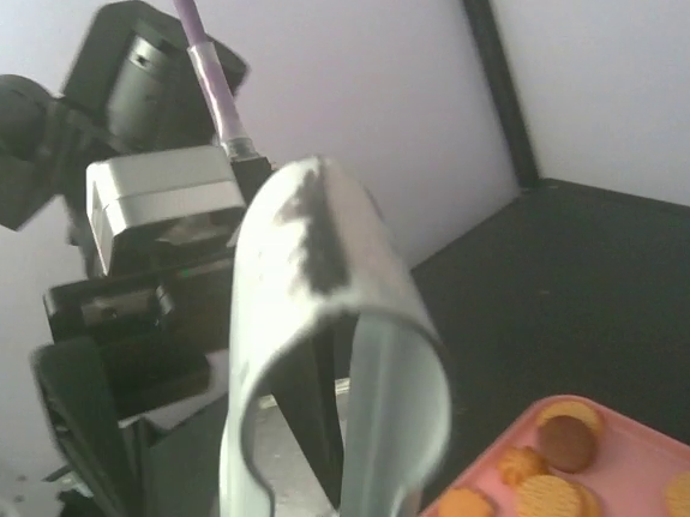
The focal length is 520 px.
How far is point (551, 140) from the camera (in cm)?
77.5
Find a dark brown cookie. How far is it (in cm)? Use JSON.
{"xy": [568, 440], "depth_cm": 41.3}
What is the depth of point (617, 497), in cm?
38.4
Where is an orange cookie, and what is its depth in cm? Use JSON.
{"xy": [465, 509], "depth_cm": 41.7}
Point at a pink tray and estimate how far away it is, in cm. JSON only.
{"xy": [642, 457], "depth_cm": 39.9}
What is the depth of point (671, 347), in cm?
46.8
